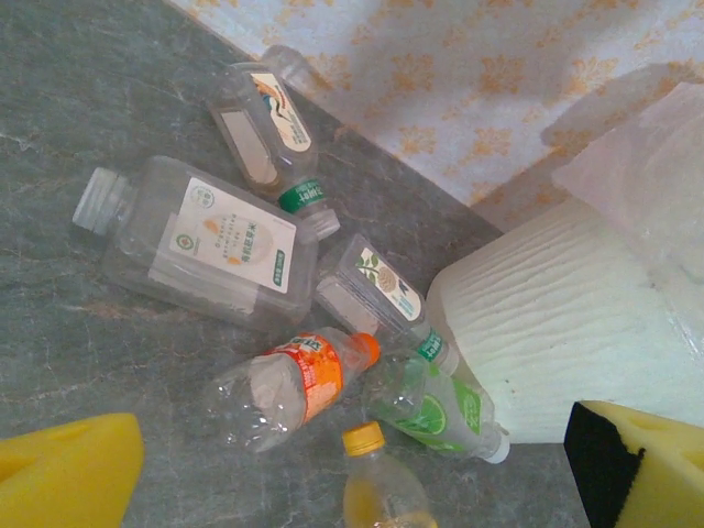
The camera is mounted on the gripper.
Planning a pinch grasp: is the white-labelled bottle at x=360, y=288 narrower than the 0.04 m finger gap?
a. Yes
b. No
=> b
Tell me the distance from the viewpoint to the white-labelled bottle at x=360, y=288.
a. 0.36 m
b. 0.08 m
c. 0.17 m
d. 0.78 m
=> a
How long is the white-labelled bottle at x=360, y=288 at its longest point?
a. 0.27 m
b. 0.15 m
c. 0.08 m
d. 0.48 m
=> b
